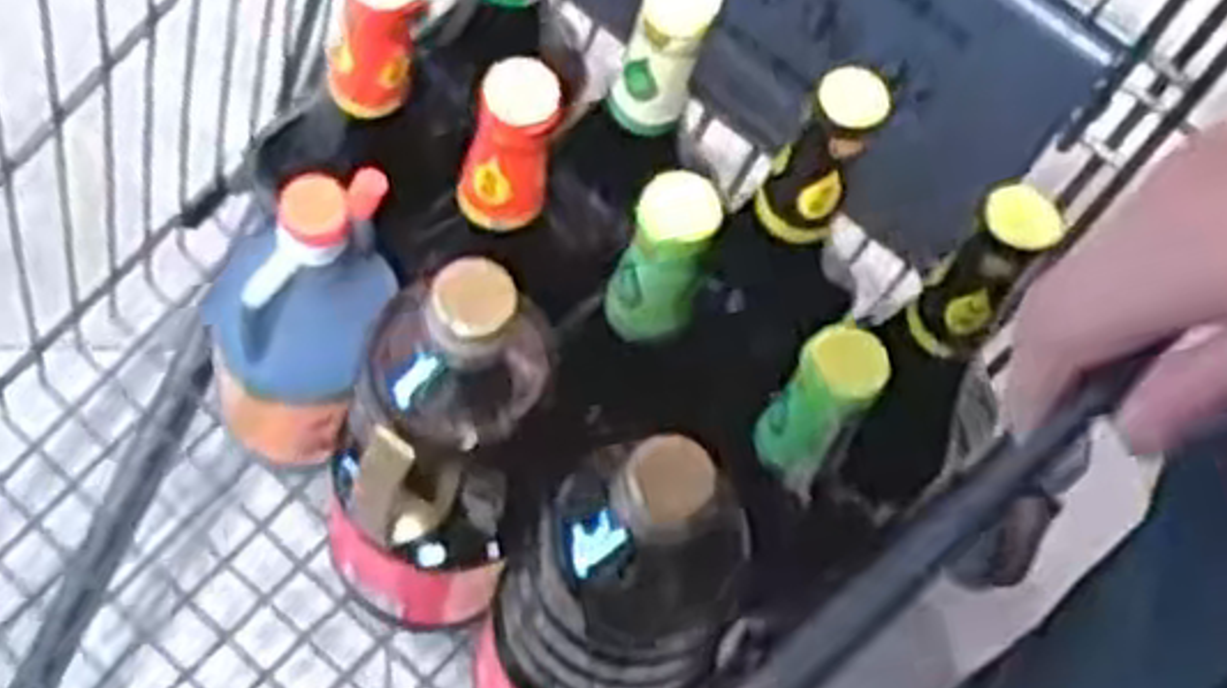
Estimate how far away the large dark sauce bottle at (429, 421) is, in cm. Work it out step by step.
Opposite edges: (485, 257), (390, 620)
Actual size ≈ 16.1 cm
Size in pixels = √((485 - 390)² + (620 - 257)²) = 375 px
Focal length ≈ 1650 px
Distance from the camera = focal length · actual size / size in pixels = 1650 · 16.1 / 375 = 70.8 cm
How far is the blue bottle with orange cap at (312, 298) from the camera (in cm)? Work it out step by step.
Opposite edges: (369, 167), (251, 453)
Actual size ≈ 14.1 cm
Size in pixels = √((369 - 251)² + (453 - 167)²) = 309 px
Distance from the camera = focal length · actual size / size in pixels = 1650 · 14.1 / 309 = 75.3 cm
